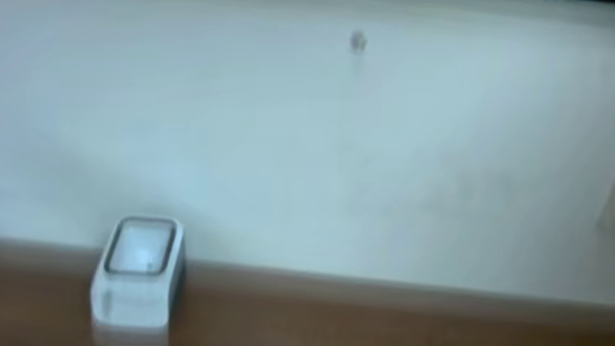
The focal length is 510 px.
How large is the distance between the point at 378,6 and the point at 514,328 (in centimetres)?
45.4

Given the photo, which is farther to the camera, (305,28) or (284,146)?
(284,146)

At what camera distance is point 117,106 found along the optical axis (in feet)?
2.098

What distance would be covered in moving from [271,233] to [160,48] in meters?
0.273

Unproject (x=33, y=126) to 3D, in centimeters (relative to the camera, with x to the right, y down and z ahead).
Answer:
(-34.1, -5.7, 66.6)

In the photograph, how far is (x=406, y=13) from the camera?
546 mm

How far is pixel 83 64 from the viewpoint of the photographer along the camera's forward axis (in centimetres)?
62.0

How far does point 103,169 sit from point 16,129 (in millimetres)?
113

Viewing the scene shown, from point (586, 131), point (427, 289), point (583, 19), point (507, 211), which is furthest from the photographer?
point (427, 289)

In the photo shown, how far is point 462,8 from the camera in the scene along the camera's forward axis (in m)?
0.538

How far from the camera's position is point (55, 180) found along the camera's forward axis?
701mm

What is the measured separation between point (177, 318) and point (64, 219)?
0.228m

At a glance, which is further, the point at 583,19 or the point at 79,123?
the point at 79,123

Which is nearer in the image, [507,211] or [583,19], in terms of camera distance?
[583,19]

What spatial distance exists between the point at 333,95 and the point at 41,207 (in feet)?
1.438

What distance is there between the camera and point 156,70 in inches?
24.09

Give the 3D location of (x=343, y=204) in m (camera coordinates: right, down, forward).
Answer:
(0.050, 0.042, 0.665)

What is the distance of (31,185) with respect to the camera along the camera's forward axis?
2.327 feet

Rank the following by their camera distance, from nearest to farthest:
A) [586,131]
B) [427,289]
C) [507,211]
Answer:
[586,131], [507,211], [427,289]

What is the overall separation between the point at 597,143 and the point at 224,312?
0.512 meters

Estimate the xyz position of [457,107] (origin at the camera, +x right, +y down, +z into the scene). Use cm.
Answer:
(17.7, -7.6, 58.6)

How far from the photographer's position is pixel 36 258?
732 mm

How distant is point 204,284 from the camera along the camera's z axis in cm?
70.2
